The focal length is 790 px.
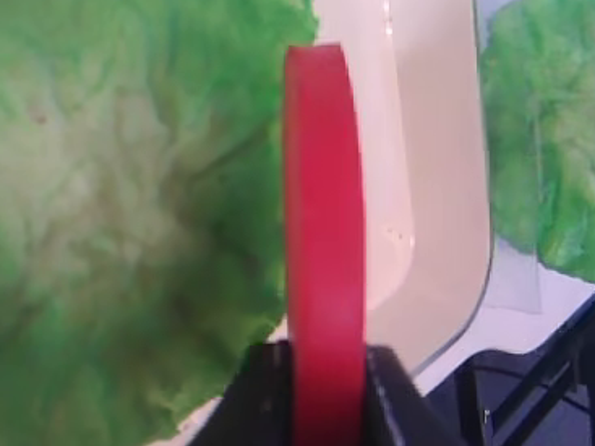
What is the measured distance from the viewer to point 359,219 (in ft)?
0.317

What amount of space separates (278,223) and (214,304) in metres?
0.025

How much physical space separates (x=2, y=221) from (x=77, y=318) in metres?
0.024

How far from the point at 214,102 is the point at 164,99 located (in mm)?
13

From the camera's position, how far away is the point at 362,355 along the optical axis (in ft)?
0.317

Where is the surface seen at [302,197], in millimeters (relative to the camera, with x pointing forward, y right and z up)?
(97, 1, 3)

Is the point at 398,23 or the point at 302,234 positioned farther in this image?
the point at 398,23

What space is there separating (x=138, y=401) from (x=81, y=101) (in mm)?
61

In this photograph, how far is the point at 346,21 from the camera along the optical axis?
0.227 m

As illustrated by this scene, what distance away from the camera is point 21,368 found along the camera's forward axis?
14.4cm

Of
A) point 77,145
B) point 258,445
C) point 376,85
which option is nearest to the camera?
point 258,445

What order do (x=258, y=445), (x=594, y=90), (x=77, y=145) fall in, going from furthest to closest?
(x=594, y=90), (x=77, y=145), (x=258, y=445)

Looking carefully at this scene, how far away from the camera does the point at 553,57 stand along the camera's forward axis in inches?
10.73

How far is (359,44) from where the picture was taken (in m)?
0.233

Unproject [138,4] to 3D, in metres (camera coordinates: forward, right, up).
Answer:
(0.153, -0.031, 0.042)

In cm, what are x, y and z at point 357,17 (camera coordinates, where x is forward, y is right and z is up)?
(23.0, 1.8, 6.0)

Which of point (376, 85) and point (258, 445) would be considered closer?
point (258, 445)

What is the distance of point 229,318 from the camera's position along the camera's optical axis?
17.8 centimetres

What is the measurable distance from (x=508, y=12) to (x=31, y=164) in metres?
0.188

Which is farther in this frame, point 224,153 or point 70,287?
point 224,153

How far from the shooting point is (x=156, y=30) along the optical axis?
15.6 cm

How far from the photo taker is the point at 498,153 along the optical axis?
27.7 centimetres

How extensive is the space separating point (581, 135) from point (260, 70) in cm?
14.8
